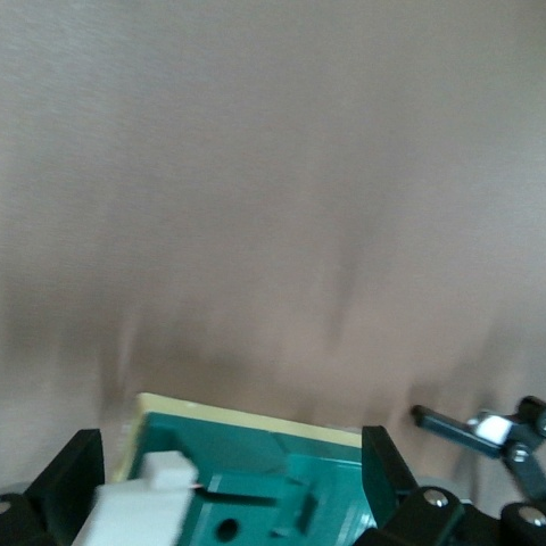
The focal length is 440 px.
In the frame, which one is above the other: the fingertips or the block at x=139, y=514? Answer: The fingertips.
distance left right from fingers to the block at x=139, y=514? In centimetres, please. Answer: 2.4 cm left.
